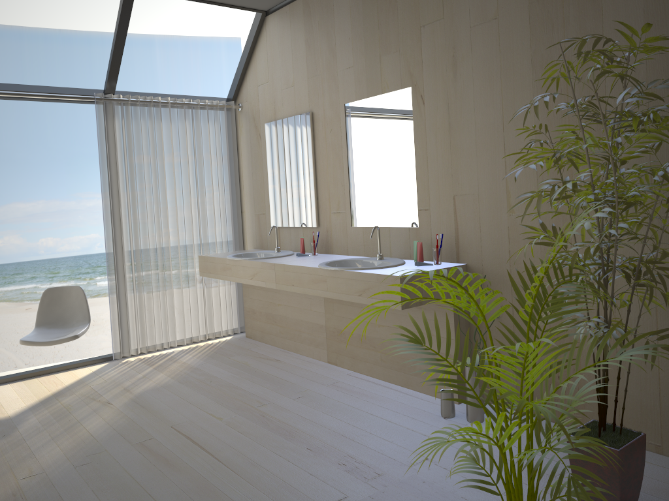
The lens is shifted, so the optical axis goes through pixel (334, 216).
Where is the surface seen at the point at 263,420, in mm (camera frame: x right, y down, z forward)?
(-387, 1120, 3160)

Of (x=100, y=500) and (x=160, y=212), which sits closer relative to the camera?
(x=100, y=500)

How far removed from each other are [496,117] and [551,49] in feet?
1.43

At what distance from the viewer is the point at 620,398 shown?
8.64 feet

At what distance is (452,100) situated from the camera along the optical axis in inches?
129

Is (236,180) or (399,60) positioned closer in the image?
(399,60)

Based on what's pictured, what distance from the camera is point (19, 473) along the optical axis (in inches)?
105

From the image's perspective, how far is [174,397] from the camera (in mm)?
3623

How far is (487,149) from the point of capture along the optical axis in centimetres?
312

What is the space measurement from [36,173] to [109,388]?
11.2 metres

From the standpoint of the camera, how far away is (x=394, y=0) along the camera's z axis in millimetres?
3596

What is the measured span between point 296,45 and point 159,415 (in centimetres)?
281

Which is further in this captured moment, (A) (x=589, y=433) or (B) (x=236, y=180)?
(B) (x=236, y=180)

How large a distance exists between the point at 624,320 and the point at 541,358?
1.63 ft

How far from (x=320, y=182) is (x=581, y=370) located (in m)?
2.91

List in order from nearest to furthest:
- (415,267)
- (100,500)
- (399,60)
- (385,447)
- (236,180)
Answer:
(100,500), (385,447), (415,267), (399,60), (236,180)

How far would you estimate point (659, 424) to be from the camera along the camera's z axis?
2.51 meters

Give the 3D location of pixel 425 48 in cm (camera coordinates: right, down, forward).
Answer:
(54, -99, 342)

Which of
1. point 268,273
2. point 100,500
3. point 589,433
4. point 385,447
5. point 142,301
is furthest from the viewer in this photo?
point 142,301

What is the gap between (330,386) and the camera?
366 centimetres

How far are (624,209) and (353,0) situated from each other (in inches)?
101

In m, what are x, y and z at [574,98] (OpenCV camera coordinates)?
(0.83, -0.41, 2.00)

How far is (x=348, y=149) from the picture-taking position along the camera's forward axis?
13.3 ft
